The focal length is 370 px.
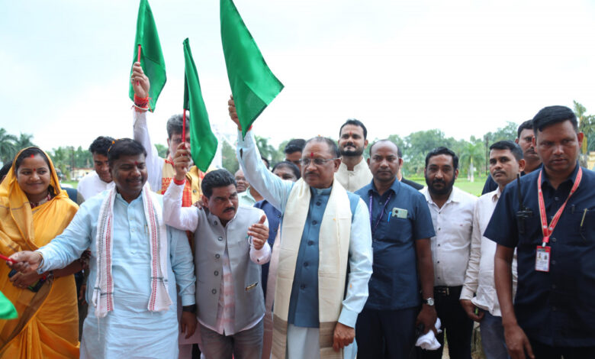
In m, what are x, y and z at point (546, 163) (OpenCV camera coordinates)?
(1.68, -0.11, 2.52)

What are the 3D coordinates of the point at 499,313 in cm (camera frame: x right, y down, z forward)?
(170, 113, 315)

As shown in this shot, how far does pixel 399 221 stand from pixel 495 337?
1.28 m

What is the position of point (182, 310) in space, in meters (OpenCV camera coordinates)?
(-0.98, 1.12, 3.18)

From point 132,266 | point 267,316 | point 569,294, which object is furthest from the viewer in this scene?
point 267,316

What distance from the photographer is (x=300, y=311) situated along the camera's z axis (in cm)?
284

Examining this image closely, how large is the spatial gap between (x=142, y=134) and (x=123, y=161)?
57 centimetres

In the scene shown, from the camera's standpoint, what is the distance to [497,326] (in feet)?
10.5

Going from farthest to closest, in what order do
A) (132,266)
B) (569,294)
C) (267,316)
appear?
1. (267,316)
2. (132,266)
3. (569,294)

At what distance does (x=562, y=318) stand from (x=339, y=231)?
154 cm

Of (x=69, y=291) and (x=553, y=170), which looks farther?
(x=69, y=291)

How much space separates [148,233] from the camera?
291cm

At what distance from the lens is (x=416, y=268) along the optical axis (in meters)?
3.30

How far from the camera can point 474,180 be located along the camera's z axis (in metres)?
61.3

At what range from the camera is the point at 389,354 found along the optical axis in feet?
10.5

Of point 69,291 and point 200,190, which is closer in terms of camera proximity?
point 69,291

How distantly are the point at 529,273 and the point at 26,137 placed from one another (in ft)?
190

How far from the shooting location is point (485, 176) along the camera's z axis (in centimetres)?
6631

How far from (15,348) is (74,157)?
83.5 metres

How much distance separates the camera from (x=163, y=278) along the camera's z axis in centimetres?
286

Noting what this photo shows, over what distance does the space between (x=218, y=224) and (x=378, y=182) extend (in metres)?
1.53

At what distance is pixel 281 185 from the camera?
319 cm
